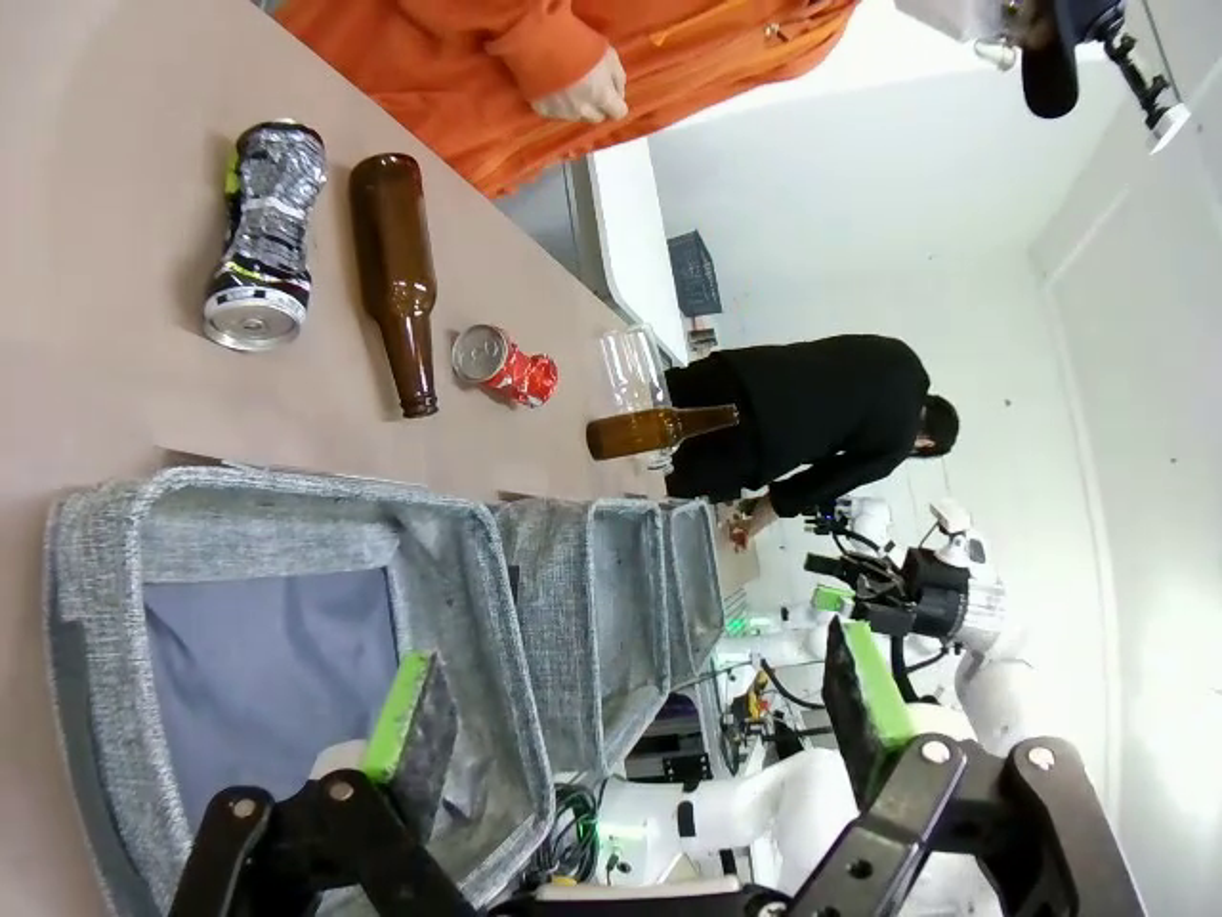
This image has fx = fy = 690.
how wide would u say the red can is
2.2 inches.
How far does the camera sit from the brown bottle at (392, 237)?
17.7 inches.
